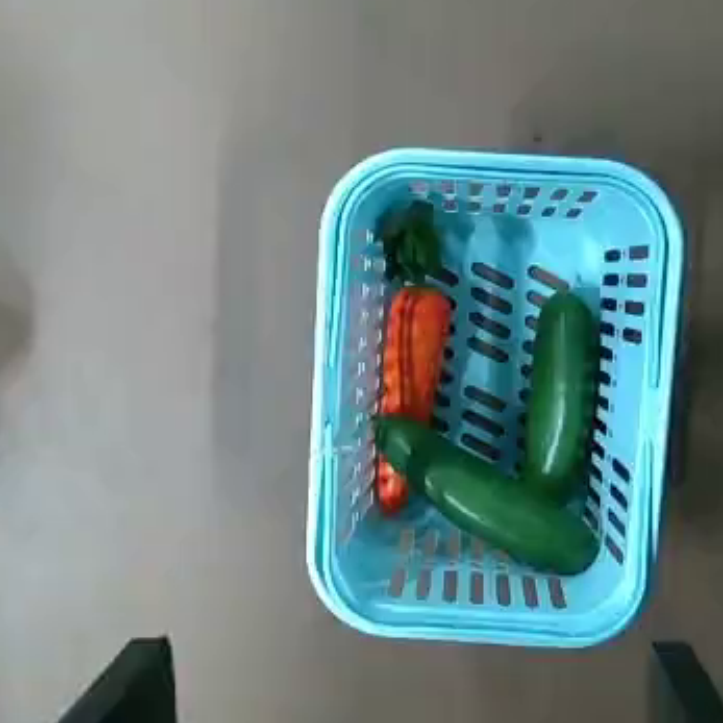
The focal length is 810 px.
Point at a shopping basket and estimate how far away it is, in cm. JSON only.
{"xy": [634, 446], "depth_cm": 47.7}
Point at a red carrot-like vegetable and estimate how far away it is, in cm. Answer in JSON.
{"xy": [413, 371], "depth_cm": 56.1}
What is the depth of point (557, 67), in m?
0.577
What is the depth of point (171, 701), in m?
0.148
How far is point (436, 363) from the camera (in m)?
0.567
